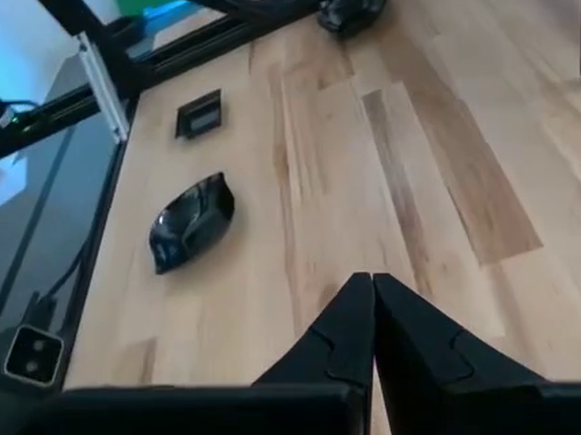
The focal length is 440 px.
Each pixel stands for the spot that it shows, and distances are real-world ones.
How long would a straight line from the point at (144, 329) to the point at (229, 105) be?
That's roughly 29.0 centimeters.

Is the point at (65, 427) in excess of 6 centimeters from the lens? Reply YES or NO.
NO.

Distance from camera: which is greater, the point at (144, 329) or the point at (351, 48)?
The point at (351, 48), by depth.

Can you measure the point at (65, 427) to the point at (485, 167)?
Around 34.6 centimeters, point to point.

